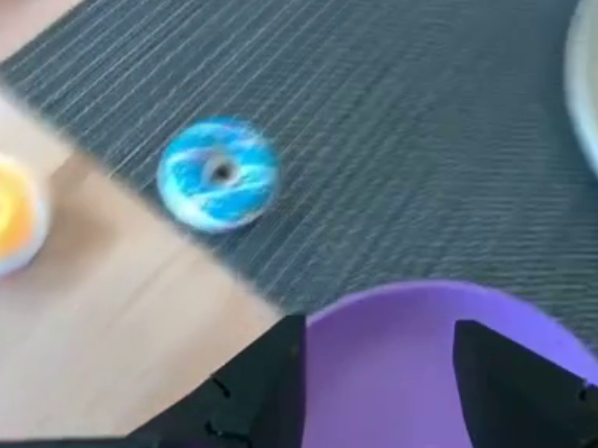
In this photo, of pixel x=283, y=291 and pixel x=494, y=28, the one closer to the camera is pixel x=283, y=291.
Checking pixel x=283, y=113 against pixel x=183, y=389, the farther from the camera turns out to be pixel x=283, y=113.
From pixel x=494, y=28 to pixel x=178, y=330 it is 24.9 centimetres.
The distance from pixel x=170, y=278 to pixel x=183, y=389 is 4.8 centimetres.
